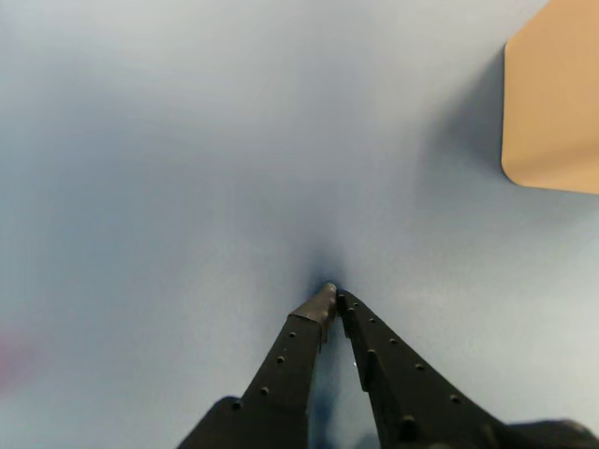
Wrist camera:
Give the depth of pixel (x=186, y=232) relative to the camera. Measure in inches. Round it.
5 inches
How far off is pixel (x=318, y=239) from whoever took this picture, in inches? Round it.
5 inches
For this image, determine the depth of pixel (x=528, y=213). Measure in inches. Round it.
5 inches
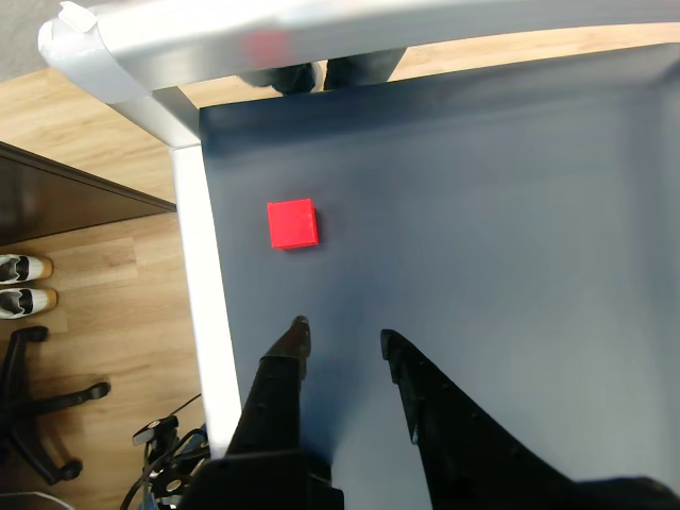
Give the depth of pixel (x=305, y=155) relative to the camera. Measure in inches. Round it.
8 inches
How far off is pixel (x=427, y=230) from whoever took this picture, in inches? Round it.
8 inches
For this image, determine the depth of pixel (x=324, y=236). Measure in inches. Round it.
8 inches
